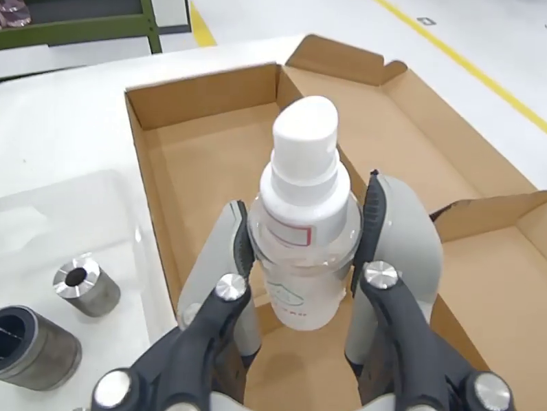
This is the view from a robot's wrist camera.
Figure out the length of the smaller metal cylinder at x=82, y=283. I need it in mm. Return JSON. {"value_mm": 58}
